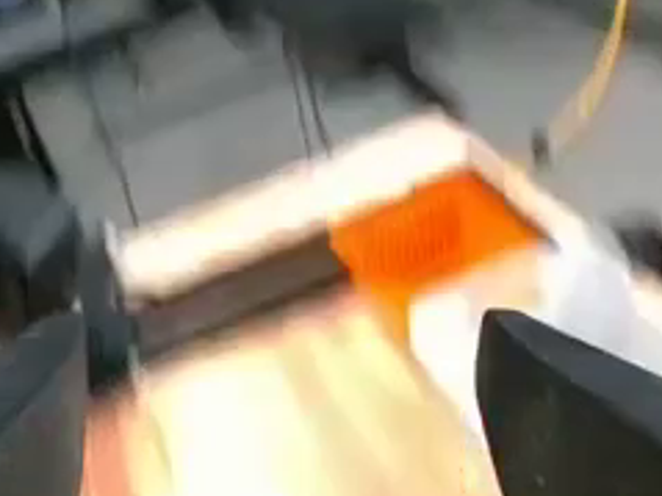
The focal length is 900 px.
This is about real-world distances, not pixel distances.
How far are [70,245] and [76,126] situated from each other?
2574 millimetres

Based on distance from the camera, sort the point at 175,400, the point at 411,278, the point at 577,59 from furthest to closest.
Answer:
the point at 577,59
the point at 411,278
the point at 175,400

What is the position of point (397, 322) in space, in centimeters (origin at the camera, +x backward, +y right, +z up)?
(-65.0, 4.4, -5.2)

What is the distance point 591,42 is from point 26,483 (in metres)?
2.918

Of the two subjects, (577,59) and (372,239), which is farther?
(577,59)

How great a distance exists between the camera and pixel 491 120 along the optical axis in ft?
8.392

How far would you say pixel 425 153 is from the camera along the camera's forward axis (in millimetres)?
848

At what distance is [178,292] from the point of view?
29.18 inches

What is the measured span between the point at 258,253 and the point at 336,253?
0.069 meters

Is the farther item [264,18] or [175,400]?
[175,400]

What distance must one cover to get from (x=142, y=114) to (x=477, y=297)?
2.606 meters

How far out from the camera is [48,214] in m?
0.617

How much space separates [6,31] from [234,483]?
2.108 ft

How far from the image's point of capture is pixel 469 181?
75.7cm

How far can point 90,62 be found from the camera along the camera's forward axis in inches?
38.56

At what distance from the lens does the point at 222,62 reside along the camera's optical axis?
10.624ft

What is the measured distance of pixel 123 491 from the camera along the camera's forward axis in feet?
1.970

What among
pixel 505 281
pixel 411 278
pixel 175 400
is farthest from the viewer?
pixel 411 278

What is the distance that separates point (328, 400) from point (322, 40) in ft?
0.997

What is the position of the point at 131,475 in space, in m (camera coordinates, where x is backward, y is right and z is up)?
(-0.610, -0.138, -0.155)

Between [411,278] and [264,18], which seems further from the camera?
[411,278]

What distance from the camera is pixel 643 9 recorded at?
9.483 ft

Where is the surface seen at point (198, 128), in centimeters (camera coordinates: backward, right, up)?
(-283.4, -43.1, 38.3)
